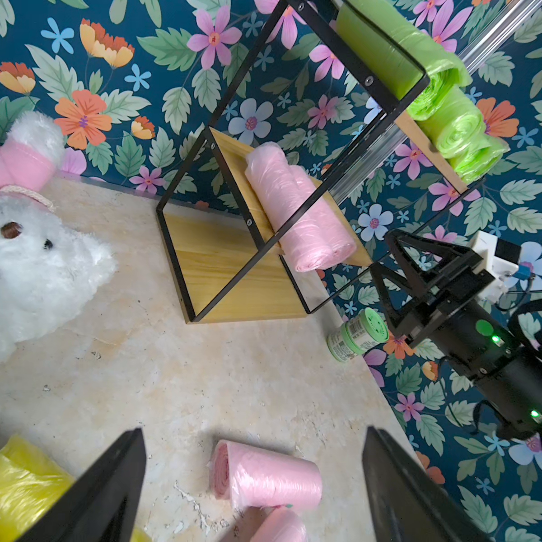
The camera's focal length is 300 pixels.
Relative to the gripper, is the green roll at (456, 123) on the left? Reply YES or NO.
NO.
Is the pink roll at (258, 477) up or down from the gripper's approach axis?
It's down in the gripper's frame.
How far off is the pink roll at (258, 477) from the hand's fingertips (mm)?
That's about 276 mm.
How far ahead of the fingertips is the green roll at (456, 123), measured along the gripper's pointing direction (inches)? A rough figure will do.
10 in ahead.
